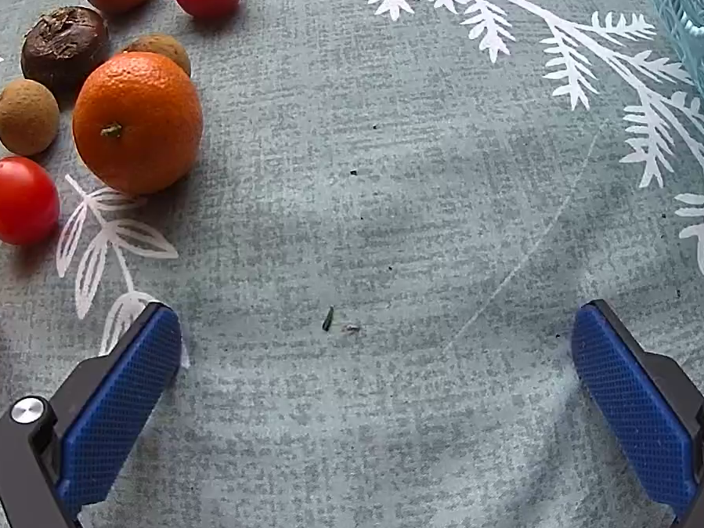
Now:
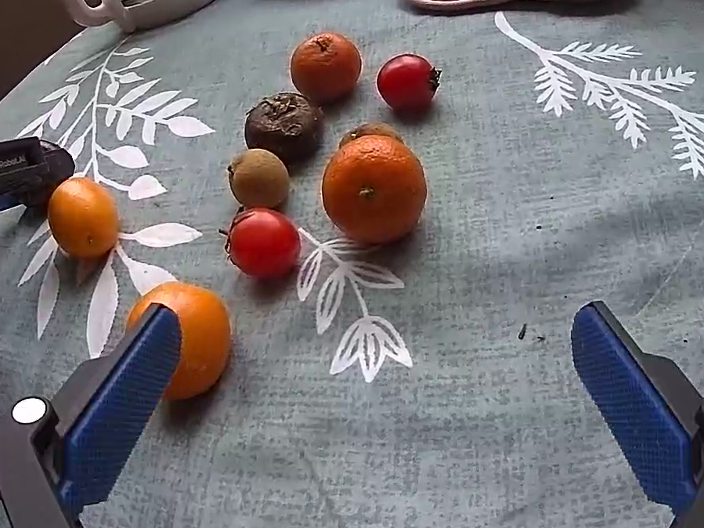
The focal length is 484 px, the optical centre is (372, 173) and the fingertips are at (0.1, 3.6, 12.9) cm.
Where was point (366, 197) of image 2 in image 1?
[112, 137]
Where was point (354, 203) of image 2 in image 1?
[103, 144]
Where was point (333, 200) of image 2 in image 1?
[81, 141]
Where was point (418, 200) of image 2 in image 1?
[187, 136]
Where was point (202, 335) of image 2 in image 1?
out of view
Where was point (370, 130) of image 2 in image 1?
[141, 45]
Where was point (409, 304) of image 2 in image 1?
[184, 279]
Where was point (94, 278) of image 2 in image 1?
out of view
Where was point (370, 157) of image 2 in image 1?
[118, 81]
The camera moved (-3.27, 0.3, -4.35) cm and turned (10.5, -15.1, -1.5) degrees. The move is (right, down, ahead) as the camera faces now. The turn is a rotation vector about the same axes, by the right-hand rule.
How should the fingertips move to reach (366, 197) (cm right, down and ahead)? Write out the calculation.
Match in image 1: (112, 137)
Lens distortion: too large to triangulate
Depth by eye: about 16.8 cm
Right of the camera = (x - centre x) * depth / focal length = (366 - 372) * 16.8 / 484 = -0.2 cm
Down from the camera = (y - centre y) * depth / focal length = (197 - 173) * 16.8 / 484 = 0.8 cm
From the fingertips = (right, down, depth) - fingertips = (-0.2, 0.8, 16.8) - (0.1, 3.6, 12.9) = (-0.3, -2.8, 3.9) cm
Between the fingers? no
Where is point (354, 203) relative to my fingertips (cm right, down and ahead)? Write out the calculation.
Match in image 1: (103, 144)
Lens distortion: too large to triangulate
Depth by eye: about 16.9 cm
Right of the camera = (x - centre x) * depth / focal length = (354 - 372) * 16.9 / 484 = -0.6 cm
Down from the camera = (y - centre y) * depth / focal length = (203 - 173) * 16.9 / 484 = 1.0 cm
From the fingertips = (right, down, depth) - fingertips = (-0.6, 1.0, 16.9) - (0.1, 3.6, 12.9) = (-0.7, -2.6, 4.0) cm
Between the fingers? no
